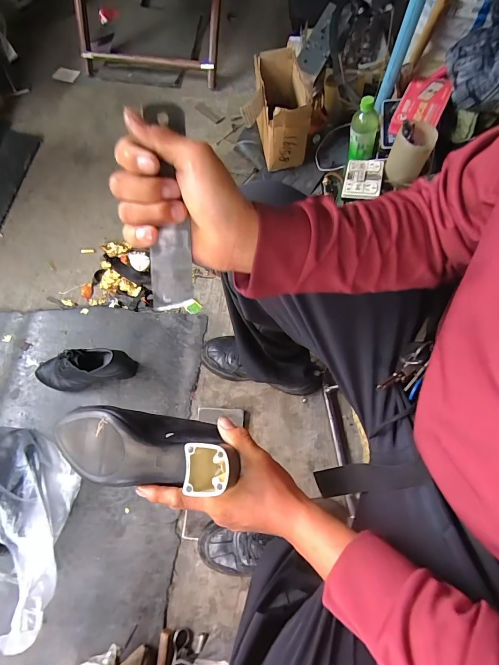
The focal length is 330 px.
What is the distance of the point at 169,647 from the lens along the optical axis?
578mm

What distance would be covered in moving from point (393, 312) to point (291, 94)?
29.42 inches

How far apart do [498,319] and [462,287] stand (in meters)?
0.037

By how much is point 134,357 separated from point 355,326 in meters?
0.553

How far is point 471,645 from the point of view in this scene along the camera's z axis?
238mm

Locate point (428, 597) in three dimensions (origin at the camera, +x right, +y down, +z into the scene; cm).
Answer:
(13.5, 19.9, 26.7)

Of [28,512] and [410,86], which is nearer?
[28,512]

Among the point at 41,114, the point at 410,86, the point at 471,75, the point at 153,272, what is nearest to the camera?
the point at 153,272

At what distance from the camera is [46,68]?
95.9 cm

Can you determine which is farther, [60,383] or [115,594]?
[60,383]

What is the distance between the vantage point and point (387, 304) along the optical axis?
14.70 inches

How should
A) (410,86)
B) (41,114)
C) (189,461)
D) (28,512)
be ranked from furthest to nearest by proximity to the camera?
(41,114) > (410,86) > (28,512) > (189,461)

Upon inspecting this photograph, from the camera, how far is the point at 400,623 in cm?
25.8

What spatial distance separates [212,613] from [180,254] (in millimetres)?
645

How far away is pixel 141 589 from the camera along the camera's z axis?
2.016 feet

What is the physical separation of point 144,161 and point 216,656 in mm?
699

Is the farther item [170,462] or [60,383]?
[60,383]

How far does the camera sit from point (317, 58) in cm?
79.9

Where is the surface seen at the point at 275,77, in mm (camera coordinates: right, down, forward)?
(60, -600, 749)

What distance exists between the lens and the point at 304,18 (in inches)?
31.63

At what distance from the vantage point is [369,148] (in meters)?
0.773

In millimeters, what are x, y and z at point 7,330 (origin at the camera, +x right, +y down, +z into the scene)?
(-571, -9, 780)

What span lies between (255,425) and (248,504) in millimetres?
387
